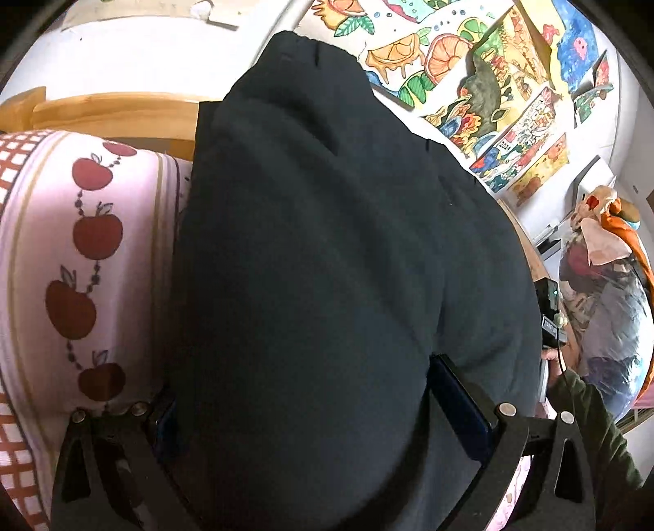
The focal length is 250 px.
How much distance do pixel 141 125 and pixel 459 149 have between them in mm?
592

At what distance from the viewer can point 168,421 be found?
0.060 metres

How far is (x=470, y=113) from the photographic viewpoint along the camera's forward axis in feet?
1.182

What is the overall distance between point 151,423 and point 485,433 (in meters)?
0.104

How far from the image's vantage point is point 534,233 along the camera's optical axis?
1142 millimetres

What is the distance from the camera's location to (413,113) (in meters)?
0.348

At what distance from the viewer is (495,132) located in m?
0.411

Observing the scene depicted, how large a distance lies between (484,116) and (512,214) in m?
0.368

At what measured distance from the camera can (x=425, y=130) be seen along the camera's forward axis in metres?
0.389

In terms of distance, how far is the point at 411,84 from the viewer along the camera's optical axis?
29.0cm

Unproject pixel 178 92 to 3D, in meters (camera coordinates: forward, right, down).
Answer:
(0.207, -0.182, -0.241)

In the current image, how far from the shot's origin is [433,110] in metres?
0.346

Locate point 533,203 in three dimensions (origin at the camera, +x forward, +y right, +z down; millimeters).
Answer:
(808, 959, -371)

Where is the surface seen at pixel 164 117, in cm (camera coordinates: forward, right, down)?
(18.9, -17.4, -18.3)

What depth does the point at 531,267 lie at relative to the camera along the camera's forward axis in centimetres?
54.9
